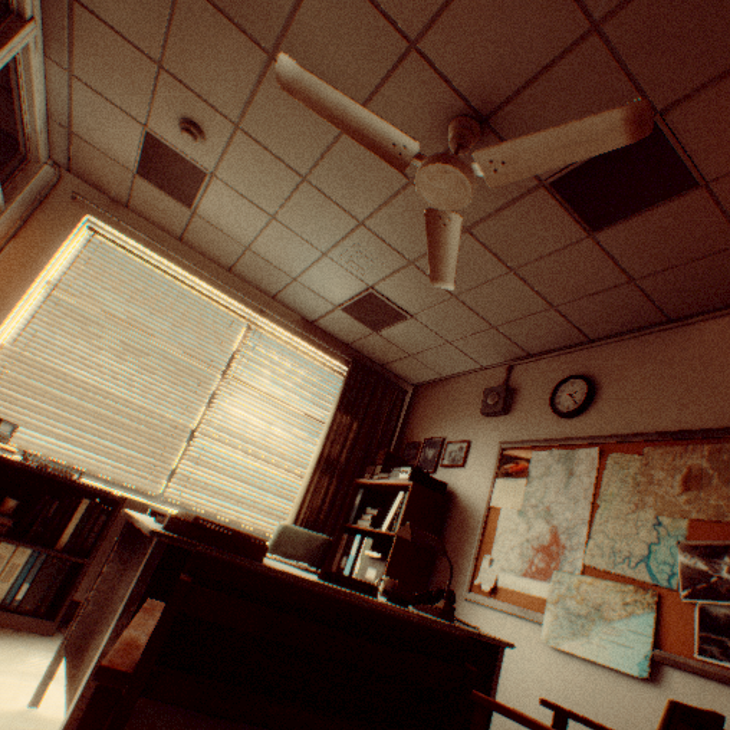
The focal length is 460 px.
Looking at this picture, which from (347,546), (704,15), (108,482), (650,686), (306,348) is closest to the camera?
(704,15)

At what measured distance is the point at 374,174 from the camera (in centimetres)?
327

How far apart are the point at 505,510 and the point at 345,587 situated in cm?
205

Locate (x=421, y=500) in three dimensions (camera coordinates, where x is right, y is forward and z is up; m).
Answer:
(0.56, 4.32, -1.31)

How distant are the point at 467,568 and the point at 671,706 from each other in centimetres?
270

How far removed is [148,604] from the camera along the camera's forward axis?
1359 mm

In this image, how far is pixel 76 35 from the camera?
318 centimetres

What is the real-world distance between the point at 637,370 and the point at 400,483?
2346 mm

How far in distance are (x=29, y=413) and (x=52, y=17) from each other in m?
2.99

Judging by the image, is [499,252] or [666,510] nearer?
[666,510]

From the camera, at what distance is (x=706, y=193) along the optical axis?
249cm

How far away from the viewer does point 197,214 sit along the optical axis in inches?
177

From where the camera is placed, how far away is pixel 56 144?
4.31 metres

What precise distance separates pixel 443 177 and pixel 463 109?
0.49 m

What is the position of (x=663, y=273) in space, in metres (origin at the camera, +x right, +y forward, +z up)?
(2.08, 3.08, 0.63)

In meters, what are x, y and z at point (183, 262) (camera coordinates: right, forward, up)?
(-1.87, 5.02, 1.06)

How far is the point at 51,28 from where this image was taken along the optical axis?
321 cm

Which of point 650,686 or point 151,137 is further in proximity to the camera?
point 151,137

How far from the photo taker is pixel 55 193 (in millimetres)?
4545

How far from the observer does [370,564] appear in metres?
4.23

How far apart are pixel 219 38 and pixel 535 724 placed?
368 centimetres

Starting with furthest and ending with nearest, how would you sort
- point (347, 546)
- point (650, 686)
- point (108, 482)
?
point (347, 546)
point (108, 482)
point (650, 686)

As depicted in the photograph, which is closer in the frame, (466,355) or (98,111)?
(98,111)
